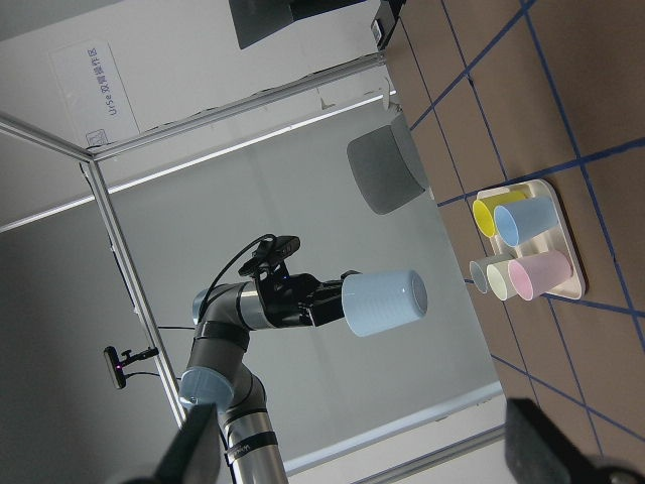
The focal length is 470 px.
Input: Compute the norm of the vector from pixel <222, 375> to pixel <30, 321>. Answer in m. Leave out the unit.
Output: 2.24
Input: Looking at this photo, what's the depth of pixel <12, 443> in m? Leave out the unit.
Output: 2.41
Input: State how much farther from the camera pixel <515, 332> is than pixel <384, 287>. Answer in m. Leave out the unit.
Output: 0.57
Input: In this picture, how far from the camera is pixel <222, 375> in m? Leave out the unit.
Output: 0.67
Input: What distance separates pixel <79, 57> from the camera in m? Leave out the unit.
Output: 2.47
